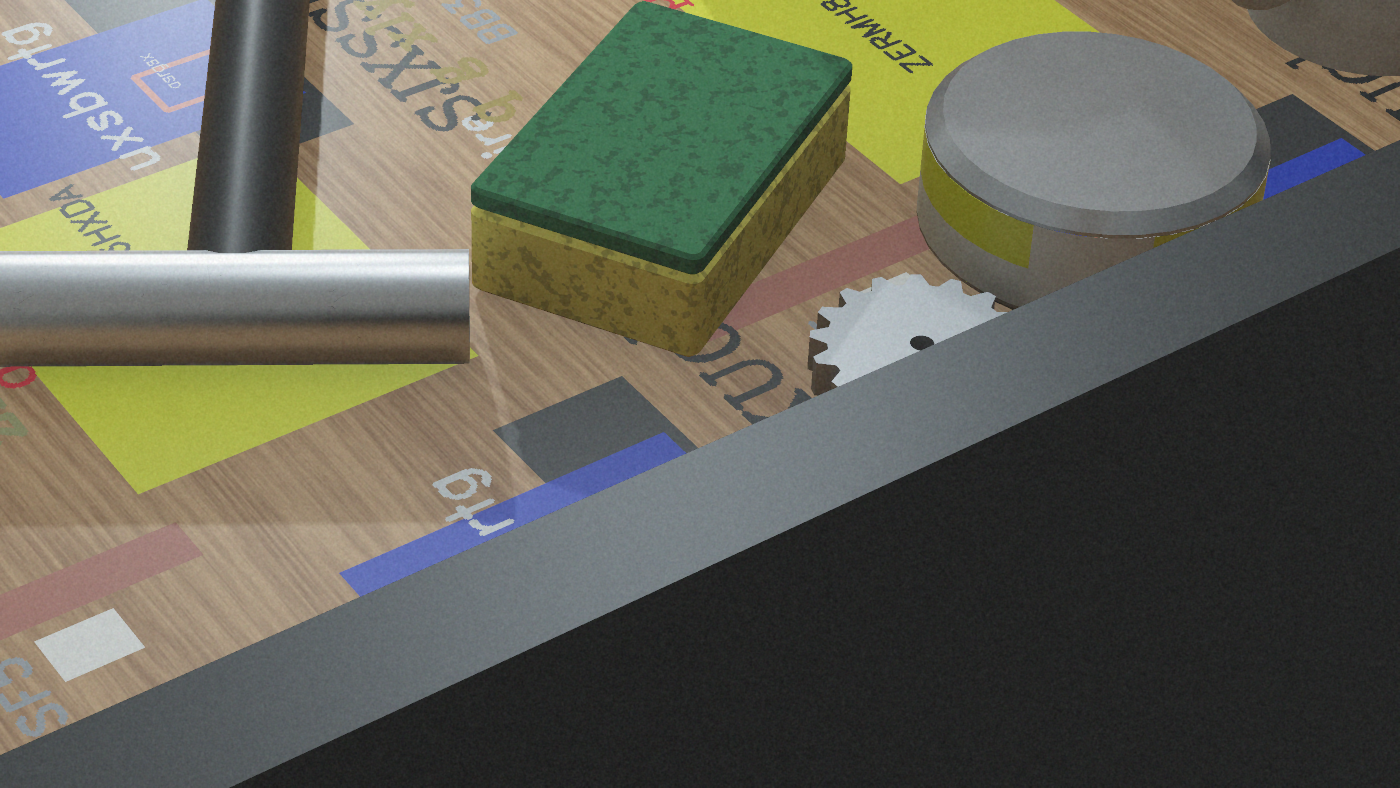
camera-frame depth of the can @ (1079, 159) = 767 millimetres.
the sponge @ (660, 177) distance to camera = 761 millimetres.
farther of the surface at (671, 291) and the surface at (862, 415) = The surface at (671, 291).
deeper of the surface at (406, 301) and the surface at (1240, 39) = The surface at (1240, 39).
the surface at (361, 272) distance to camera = 737 millimetres.
